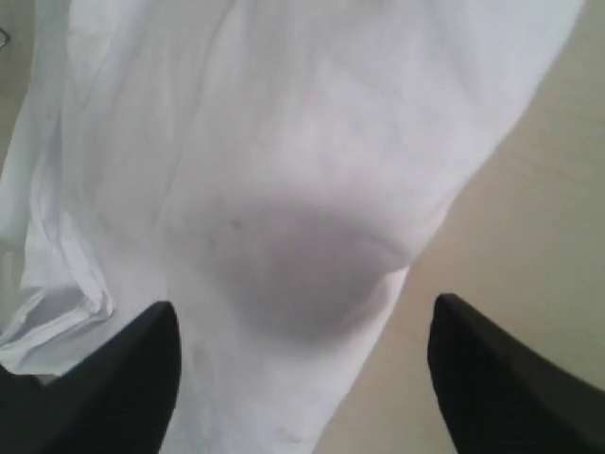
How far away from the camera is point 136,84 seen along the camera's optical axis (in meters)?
0.227

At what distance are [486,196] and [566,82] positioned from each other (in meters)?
0.036

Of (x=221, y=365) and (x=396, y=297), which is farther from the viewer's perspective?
(x=221, y=365)

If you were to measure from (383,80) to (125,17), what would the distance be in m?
0.141

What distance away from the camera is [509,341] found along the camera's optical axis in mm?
93

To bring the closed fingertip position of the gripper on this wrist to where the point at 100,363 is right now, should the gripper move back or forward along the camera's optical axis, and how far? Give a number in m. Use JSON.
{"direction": "back", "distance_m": 0.034}

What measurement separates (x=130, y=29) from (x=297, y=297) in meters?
0.150

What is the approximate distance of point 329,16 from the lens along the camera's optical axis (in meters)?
0.159

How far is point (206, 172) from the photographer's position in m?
0.205

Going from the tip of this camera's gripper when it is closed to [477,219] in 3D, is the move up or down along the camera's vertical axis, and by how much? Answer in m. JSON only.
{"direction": "up", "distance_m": 0.030}

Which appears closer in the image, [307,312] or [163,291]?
[307,312]

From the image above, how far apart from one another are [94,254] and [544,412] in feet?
0.805

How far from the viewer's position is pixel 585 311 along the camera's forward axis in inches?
4.93

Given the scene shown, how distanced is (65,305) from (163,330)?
0.185m

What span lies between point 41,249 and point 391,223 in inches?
8.01

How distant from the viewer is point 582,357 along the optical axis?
0.418ft

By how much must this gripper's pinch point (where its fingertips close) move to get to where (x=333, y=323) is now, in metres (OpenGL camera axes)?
(0.011, -0.010, -0.058)

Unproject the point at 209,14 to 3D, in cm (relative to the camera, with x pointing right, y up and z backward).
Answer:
(-3.8, 8.0, -19.4)

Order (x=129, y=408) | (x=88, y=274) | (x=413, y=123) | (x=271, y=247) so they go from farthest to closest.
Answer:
(x=88, y=274)
(x=271, y=247)
(x=413, y=123)
(x=129, y=408)

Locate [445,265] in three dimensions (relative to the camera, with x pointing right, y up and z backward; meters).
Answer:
(0.046, -0.018, -0.149)

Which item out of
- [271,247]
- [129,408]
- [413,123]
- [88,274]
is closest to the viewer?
[129,408]

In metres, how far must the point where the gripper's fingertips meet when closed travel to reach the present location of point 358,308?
0.054

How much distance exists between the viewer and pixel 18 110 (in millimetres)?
340

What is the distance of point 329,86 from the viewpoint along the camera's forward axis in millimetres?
165

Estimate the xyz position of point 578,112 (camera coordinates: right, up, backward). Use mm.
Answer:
(71, 25, -120)

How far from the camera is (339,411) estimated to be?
187 mm

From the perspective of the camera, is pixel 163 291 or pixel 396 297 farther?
pixel 163 291
